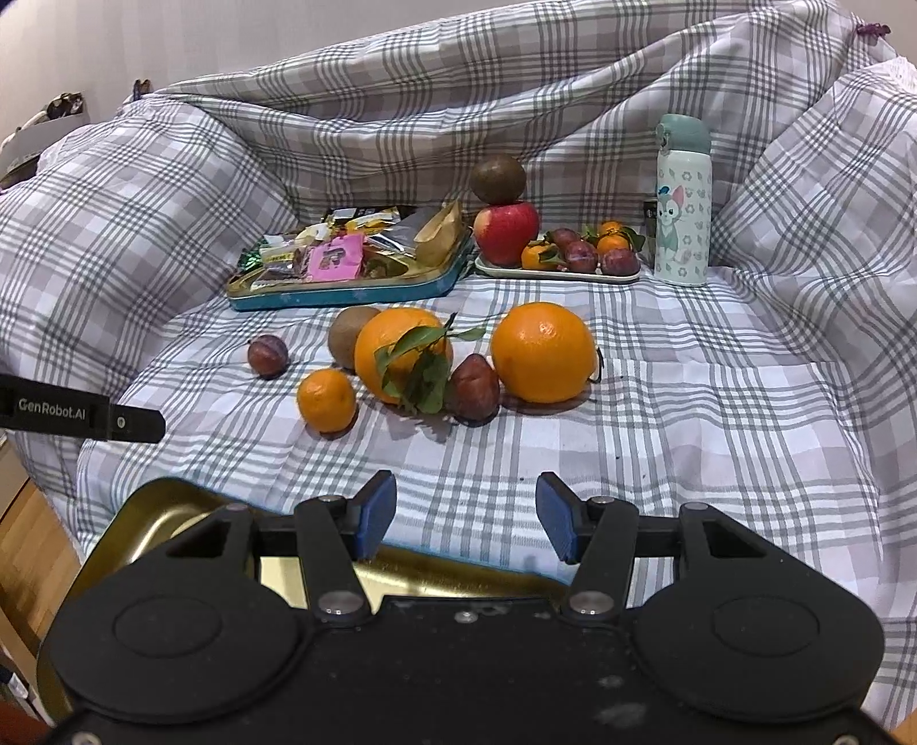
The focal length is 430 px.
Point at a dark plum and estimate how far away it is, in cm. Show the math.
Pixel: (473, 387)
Endpoints: (464, 422), (486, 360)
Apparent size = √((486 − 464)² + (422 − 360)²) = 66 px
Physical size ≈ 4.4 cm
Distance from the camera = focal length × physical size ÷ apparent size = 430 × 4.4 ÷ 66 = 28.7 cm
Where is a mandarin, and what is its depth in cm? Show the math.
Pixel: (327, 400)
Endpoints: (317, 370), (338, 435)
Apparent size = √((338 − 317)² + (435 − 370)²) = 68 px
Physical size ≈ 4.8 cm
Distance from the camera = focal length × physical size ÷ apparent size = 430 × 4.8 ÷ 68 = 30.4 cm
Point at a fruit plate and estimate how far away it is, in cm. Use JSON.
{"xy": [559, 274], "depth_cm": 44.0}
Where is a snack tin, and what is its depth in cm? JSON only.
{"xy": [344, 287], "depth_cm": 44.1}
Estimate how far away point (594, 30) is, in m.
0.377
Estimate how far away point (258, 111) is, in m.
0.476
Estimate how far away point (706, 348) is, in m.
0.330
